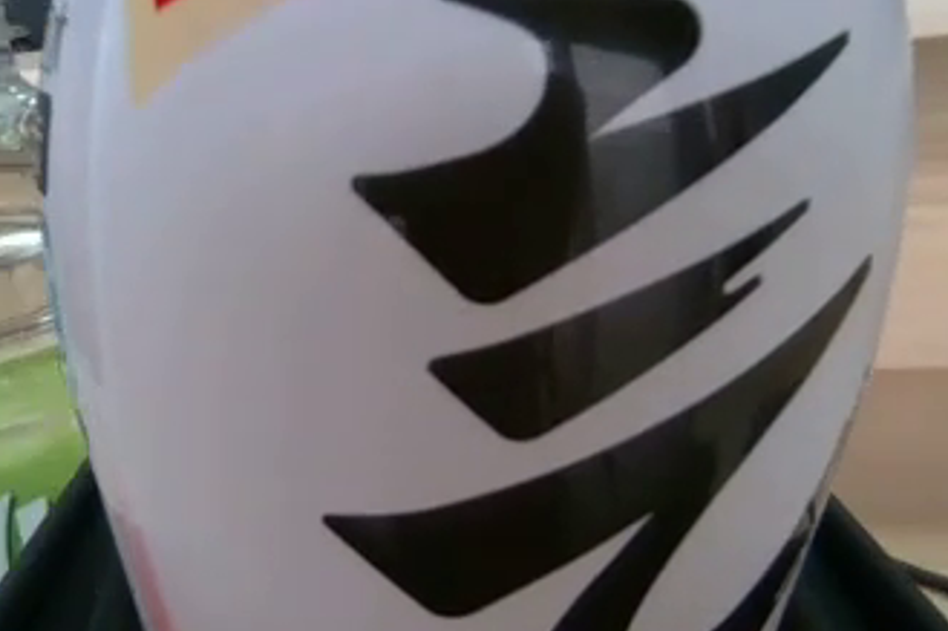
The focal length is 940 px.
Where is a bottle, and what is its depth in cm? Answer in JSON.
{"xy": [485, 165], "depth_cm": 5.2}
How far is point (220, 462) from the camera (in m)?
0.062
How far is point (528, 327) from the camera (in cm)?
5.6
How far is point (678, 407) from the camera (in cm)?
6.1
